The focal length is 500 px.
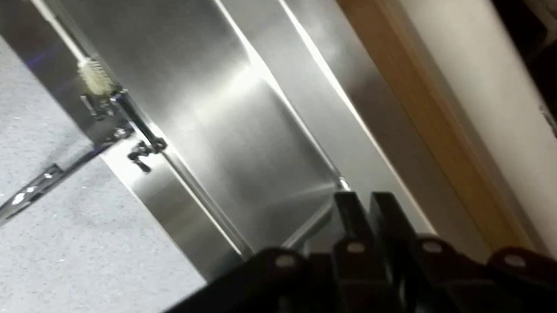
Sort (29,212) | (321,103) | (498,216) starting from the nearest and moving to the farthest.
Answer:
1. (321,103)
2. (498,216)
3. (29,212)

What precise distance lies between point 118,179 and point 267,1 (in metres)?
0.711

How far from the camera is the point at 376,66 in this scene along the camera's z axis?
0.377 m

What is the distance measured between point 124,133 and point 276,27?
0.637 meters

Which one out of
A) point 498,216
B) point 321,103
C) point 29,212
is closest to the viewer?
point 321,103

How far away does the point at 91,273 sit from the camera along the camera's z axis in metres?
0.956

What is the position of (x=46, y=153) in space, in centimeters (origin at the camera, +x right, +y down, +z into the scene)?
(-42.6, -0.5, 91.0)

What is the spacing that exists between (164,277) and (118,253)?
0.108 m

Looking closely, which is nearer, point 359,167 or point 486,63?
point 359,167

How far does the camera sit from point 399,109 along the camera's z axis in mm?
372

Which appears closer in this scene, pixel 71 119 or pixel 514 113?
pixel 514 113

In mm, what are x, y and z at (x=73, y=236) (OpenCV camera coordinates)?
(-389, 152, 937)

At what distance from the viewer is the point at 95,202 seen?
948 mm

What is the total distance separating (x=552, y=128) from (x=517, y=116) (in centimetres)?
5.6

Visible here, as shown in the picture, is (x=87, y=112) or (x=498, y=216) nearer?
(x=498, y=216)

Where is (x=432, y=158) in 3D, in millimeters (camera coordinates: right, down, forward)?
(120, 2, 393)

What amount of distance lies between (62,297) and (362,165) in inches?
30.58

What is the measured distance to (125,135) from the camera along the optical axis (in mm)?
916

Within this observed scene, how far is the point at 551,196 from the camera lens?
0.527m

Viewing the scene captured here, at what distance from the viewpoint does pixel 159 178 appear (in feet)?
3.144

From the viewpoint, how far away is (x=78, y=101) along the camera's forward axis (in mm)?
920

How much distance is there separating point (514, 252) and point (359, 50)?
0.246 metres

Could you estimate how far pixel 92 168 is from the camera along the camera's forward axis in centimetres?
94.1
